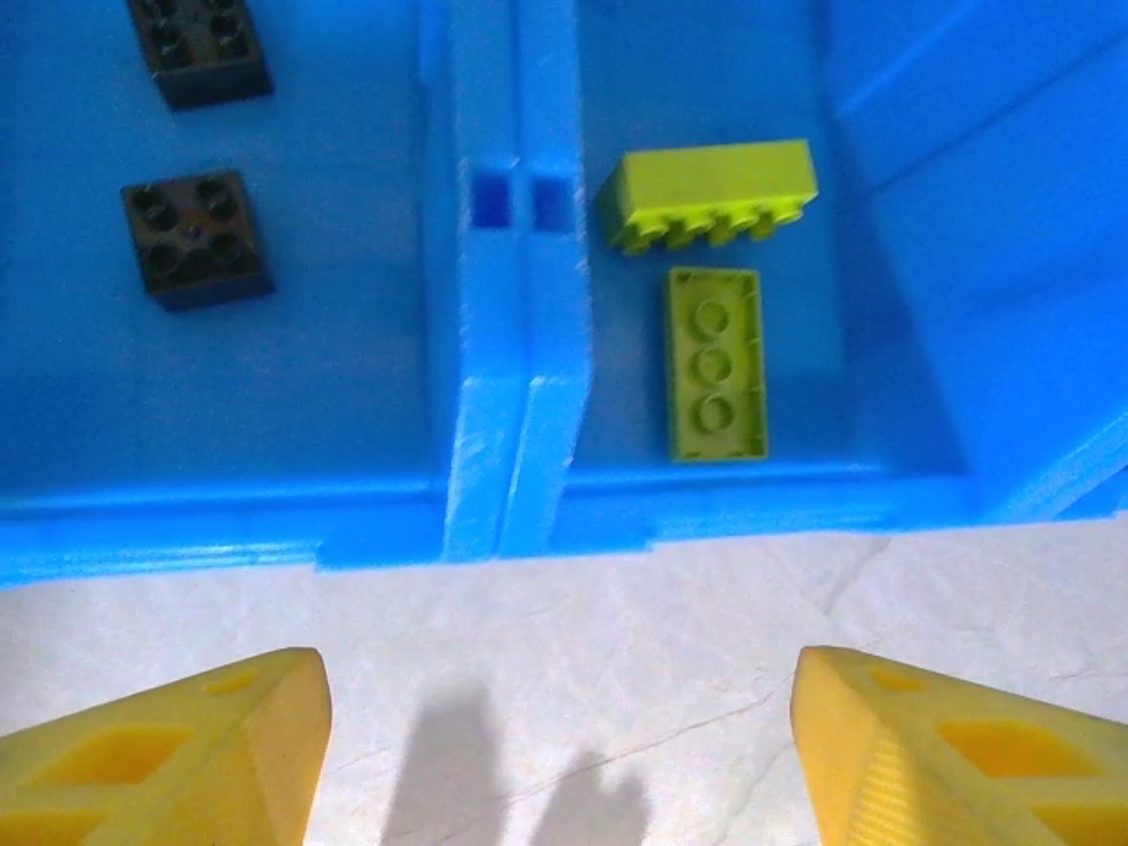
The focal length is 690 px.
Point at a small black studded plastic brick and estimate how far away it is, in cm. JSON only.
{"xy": [189, 224], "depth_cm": 19.2}
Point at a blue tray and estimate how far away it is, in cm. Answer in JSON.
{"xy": [390, 333], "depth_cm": 21.9}
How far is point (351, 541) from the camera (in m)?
0.160
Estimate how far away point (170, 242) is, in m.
0.188
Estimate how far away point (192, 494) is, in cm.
20.2
